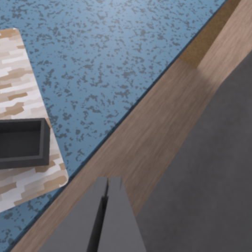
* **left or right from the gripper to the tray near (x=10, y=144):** Left
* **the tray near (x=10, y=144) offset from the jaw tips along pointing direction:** 9.9 in
